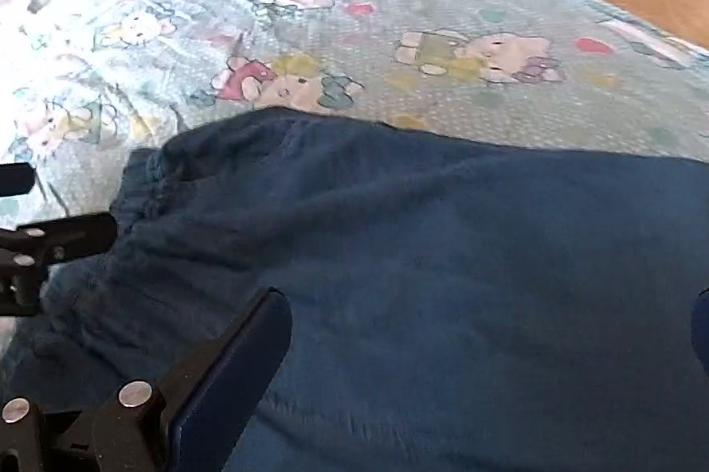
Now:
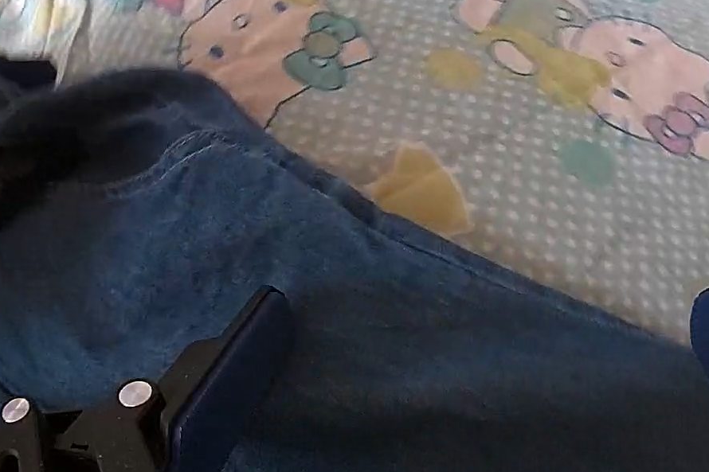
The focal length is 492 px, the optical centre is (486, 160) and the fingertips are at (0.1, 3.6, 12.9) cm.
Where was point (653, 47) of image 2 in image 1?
[508, 42]
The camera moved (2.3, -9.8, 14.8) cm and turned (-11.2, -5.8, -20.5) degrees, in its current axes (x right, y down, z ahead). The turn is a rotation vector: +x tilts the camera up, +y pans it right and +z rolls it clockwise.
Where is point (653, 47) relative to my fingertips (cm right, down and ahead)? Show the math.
Match in image 1: (508, 42)
Lens distortion: small
Corrected for the turn = (508, 42) rotated by (11.2, 5.8, 20.5) degrees = (622, -40)
Parallax in y = -40 − 47 = -87 px
Pixels from centre = -40 − 160 = -200 px
Depth = (focal length × move down − pixels from centre × move ahead) / parallax = (492 × (-9.8) − (-200) × 14.8) / (-87) = (-4821.6 − (-2960)) / (-87) = -1861.6 / (-87) = 21.4 cm
Right of the camera ≈ 7.7 cm
Down from the camera ≈ -5.2 cm
From the fingertips = (right, down, depth) − fingertips = (7.7, -5.2, 21.4) − (0.1, 3.6, 12.9) = (7.6, -8.8, 8.5) cm
Between the fingers? no
